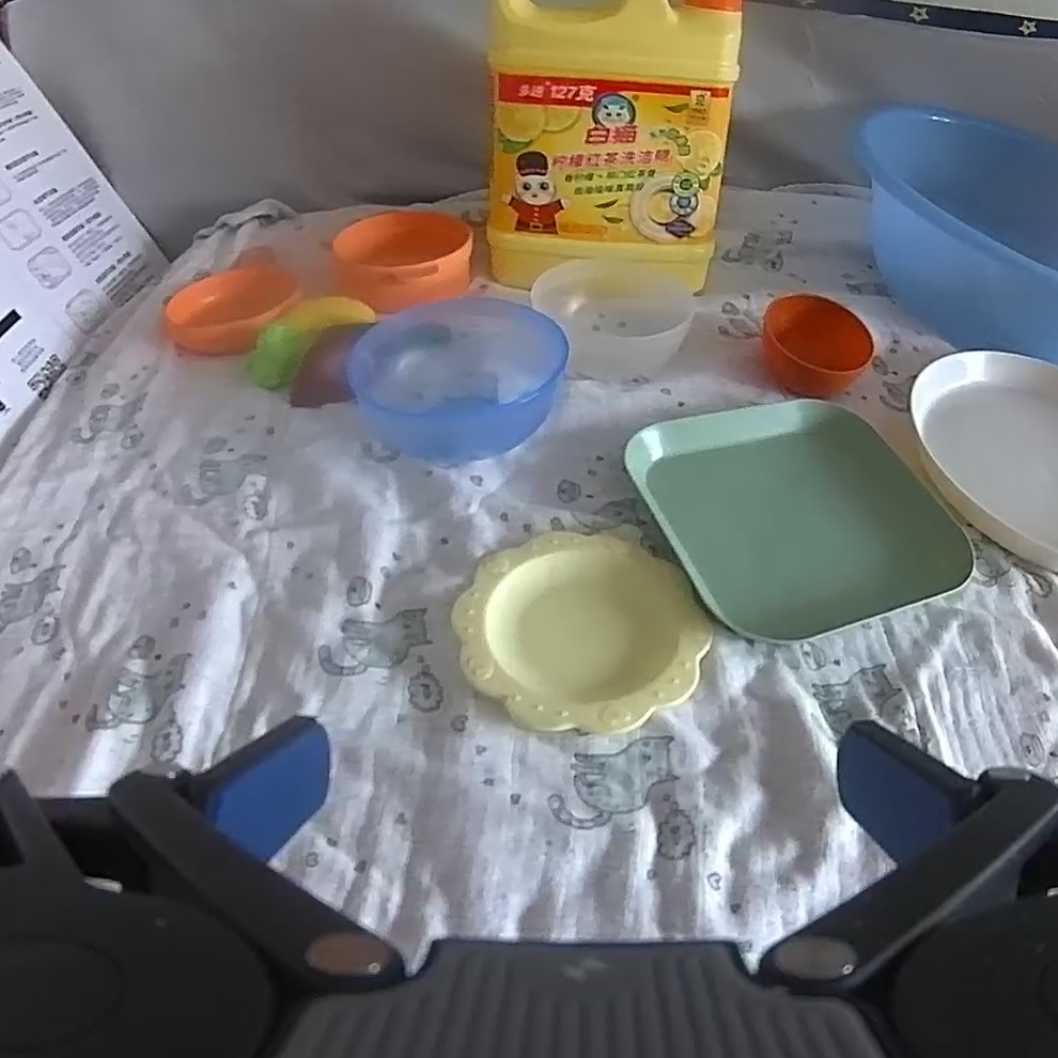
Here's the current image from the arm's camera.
**Question:** Starting from the small blue bowl at (457, 377), which way in the image do you go to reach the cat-print cloth at (250, 594): up or down?
**Answer:** down

**Question:** Moving the white round plate at (1055, 463) toward the cat-print cloth at (250, 594): is that a move to the left or to the right in this view?
**Answer:** left

**Question:** Take the cat-print cloth at (250, 594) as the reference point: in the frame, is the big blue basin at (1018, 230) up or down from it?
**Answer:** up

**Question:** If the robot picked up the yellow detergent jug, would it need to carry it left or right to reach the orange cup-bowl at (817, 341)?
**Answer:** right

**Question:** what move in the camera's directions, left/right, up/down and forward/back, gets the green square plate at (796, 514) to where the big blue basin at (1018, 230) is? (in millimeters) Count left and up and forward as positive.
**Answer:** -275, +252, +204

**Question:** In the wrist camera's frame, what's the left/right, up/down and forward/back translation from the yellow detergent jug at (615, 129) to the small blue bowl at (457, 377)? (in millimeters) Count left and up and forward as positive.
**Answer:** +87, -157, -9

**Question:** Tell me whether the small yellow scalloped plate at (579, 629) is left or right of the green square plate at (796, 514) in the image.
**Answer:** left

**Question:** Quick one: in the image, is the small yellow scalloped plate at (579, 629) down or up from the orange cup-bowl at (817, 341)?
**Answer:** down

